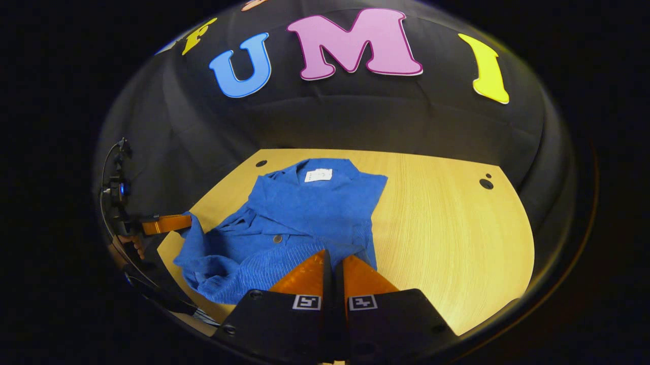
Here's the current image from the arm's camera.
Prompt: How much extra distance from the camera does point (428, 187) have compared with point (360, 225)? A rough figure will do.
Response: 71 mm

Prompt: Based on this photo, what's the distance between the white label near (318, 175) and point (193, 160)? A rough figure will do.
Response: 805 mm

Prompt: Is the distance from the camera to the white label near (318, 175) smaller than the distance from the camera to point (255, 168)?
Response: yes

Prompt: From the camera, how far is point (242, 133)? A rough figure will do.
Response: 706 mm

Prompt: Camera-wise, point (193, 160) or point (413, 102), which is closer?
Response: point (413, 102)

Prompt: What is the distance between the camera and point (245, 151)? A rough figure will do.
Response: 813 mm

